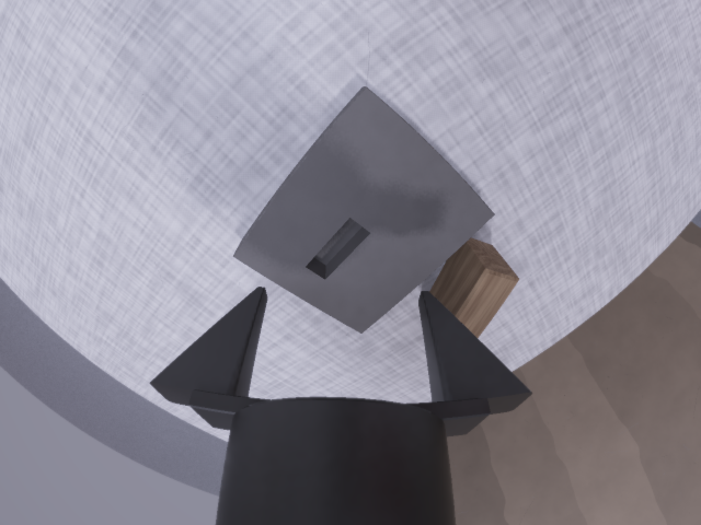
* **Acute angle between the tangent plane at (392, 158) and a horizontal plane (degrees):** 0
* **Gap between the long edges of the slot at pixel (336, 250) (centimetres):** 1.3
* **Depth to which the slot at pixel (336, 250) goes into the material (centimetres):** 1.4
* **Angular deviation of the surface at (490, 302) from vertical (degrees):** 90
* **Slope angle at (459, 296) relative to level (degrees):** 89
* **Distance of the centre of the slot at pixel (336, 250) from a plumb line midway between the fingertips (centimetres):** 0.2
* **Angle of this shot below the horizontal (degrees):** 57
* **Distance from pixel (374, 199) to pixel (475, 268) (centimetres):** 6.2
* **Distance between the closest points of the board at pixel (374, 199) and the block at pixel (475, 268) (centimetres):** 0.5
